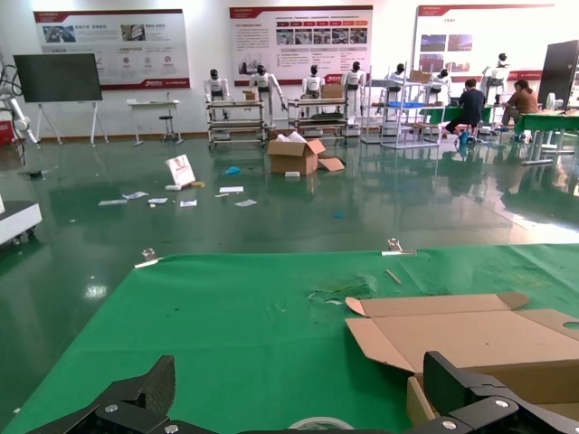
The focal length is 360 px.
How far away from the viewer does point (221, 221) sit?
9.851ft

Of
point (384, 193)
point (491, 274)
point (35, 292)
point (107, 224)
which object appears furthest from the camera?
point (384, 193)

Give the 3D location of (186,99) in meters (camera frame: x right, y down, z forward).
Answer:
(-1.657, -1.909, 5.852)

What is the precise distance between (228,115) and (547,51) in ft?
16.591

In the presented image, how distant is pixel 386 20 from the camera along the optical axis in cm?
575.5

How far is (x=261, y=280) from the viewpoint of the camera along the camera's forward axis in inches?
27.58

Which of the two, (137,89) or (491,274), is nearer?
(491,274)

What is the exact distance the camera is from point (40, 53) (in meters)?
5.293

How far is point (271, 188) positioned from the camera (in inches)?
149.98

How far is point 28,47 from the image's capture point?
5.301 metres

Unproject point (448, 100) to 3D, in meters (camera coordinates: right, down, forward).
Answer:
(2.533, -1.799, 5.539)

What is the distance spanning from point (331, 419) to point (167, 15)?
624.9cm

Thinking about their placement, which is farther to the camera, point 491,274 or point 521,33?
point 521,33

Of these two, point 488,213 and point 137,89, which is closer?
point 488,213

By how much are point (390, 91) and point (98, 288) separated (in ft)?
15.923

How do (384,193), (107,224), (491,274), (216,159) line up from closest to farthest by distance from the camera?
(491,274), (107,224), (384,193), (216,159)

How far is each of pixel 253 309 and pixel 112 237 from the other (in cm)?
242.4

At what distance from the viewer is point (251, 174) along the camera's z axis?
432.0 cm

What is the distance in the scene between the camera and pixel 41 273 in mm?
2144

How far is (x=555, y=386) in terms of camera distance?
1.360ft

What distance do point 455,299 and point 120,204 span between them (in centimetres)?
332.8

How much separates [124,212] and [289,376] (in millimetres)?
3107

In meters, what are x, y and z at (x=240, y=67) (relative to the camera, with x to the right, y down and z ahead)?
(-0.756, -2.387, 5.707)
